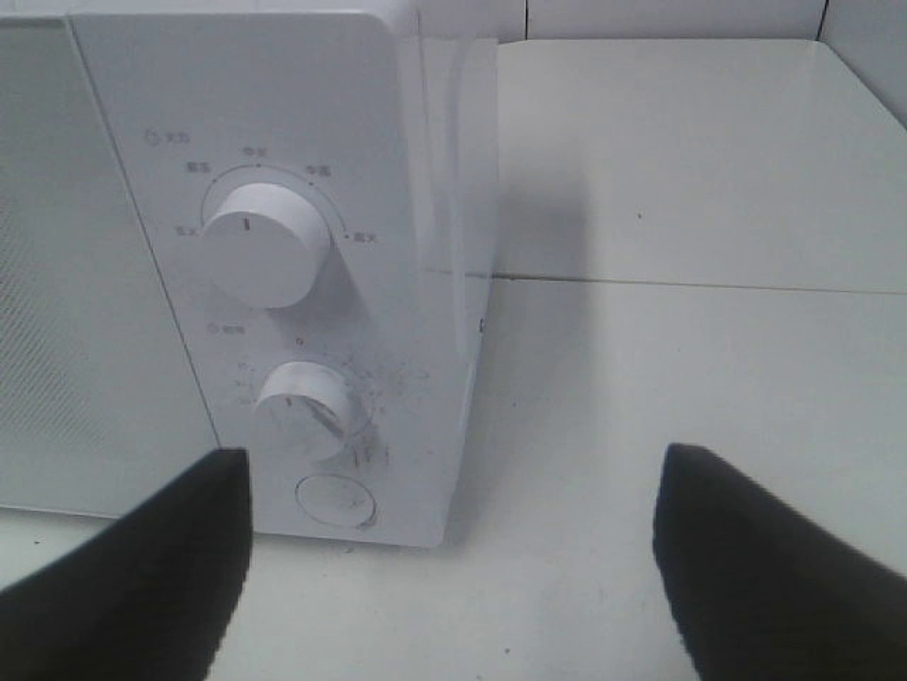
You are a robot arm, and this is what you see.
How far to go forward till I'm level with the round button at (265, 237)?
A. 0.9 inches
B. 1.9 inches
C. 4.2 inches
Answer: C. 4.2 inches
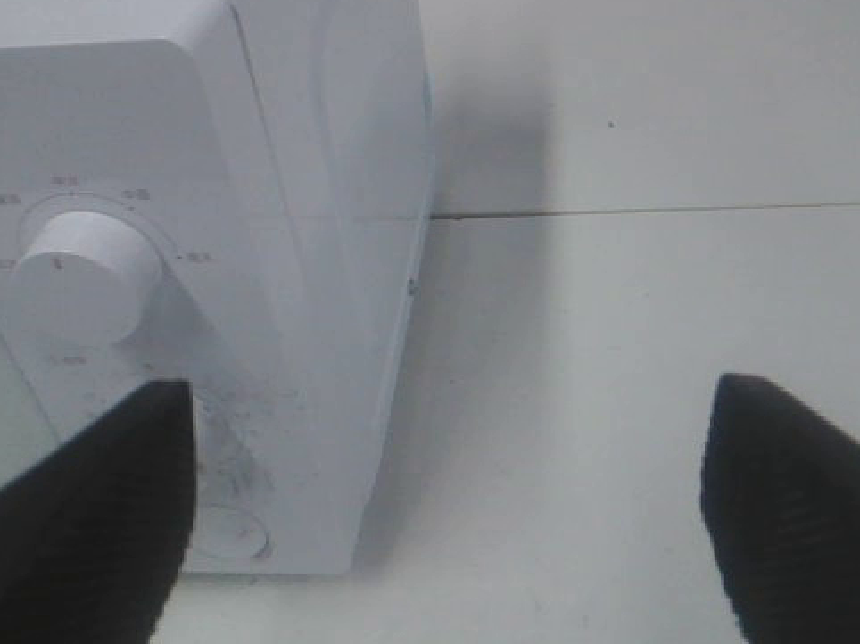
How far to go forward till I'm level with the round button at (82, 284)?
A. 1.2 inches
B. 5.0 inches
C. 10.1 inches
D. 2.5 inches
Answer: B. 5.0 inches
